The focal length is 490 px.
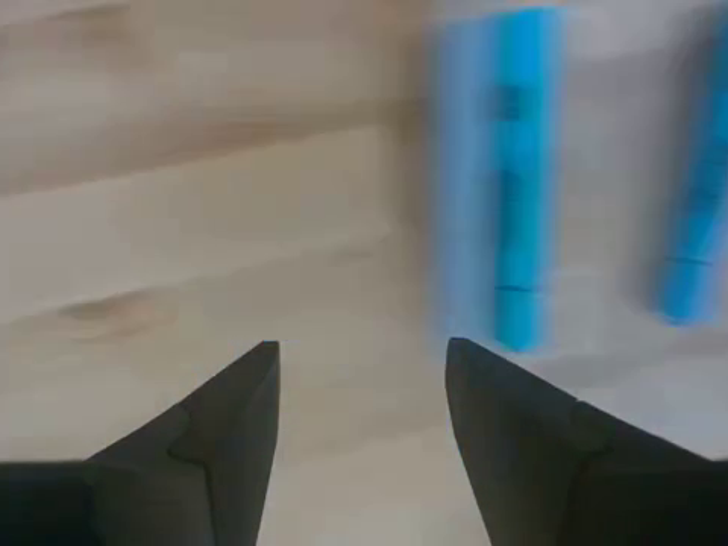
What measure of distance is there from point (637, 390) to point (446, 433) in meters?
0.098

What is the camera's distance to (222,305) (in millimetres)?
184

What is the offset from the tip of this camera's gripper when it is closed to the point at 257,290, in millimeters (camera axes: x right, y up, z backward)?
(-42, 13, -76)

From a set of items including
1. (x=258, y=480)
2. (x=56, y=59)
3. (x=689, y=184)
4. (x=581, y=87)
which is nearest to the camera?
(x=258, y=480)

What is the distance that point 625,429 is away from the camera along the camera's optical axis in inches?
2.77

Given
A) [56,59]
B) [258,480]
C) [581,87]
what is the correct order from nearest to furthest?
1. [258,480]
2. [56,59]
3. [581,87]

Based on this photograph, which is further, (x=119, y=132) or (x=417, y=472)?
(x=417, y=472)

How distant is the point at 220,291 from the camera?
7.19 inches

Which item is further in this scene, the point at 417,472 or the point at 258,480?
the point at 417,472

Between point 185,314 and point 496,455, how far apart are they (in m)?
0.134

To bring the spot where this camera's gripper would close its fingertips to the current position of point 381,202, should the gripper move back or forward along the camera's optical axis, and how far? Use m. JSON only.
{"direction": "forward", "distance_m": 0.077}

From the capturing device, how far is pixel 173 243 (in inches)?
6.81

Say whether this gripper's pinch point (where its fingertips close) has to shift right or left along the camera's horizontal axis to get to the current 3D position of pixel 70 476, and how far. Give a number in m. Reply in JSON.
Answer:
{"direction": "left", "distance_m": 0.021}

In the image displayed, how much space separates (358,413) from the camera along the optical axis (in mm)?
215

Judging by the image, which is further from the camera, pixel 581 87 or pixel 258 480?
pixel 581 87

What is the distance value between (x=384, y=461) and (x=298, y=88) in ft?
0.538

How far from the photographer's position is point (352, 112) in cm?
17.5

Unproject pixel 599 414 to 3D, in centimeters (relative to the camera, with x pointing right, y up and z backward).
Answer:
(3.5, -2.1, -7.5)

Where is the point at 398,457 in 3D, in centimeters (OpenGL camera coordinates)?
(1.5, -8.5, -22.7)

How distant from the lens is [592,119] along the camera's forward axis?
197mm

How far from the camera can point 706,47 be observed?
7.90 inches

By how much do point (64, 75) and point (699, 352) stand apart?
0.967 ft

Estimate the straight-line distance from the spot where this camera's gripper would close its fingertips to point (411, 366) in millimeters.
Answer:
107

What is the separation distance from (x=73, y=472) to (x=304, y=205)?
0.502 feet

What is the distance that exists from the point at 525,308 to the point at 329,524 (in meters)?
0.135

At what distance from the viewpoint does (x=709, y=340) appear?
0.816ft

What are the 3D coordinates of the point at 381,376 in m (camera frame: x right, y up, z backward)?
(0.007, -0.044, -0.211)
